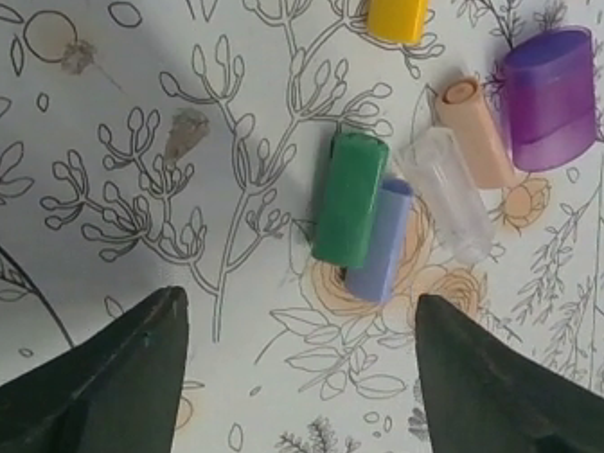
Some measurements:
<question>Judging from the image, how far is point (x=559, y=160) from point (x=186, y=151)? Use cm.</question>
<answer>10cm</answer>
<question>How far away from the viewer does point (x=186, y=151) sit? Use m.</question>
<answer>0.15m</answer>
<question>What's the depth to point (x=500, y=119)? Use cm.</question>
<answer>19cm</answer>
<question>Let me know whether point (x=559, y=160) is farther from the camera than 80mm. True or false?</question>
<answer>true</answer>
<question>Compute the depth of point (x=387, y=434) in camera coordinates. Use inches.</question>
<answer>9in</answer>
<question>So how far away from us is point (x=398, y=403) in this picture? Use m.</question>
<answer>0.22m</answer>
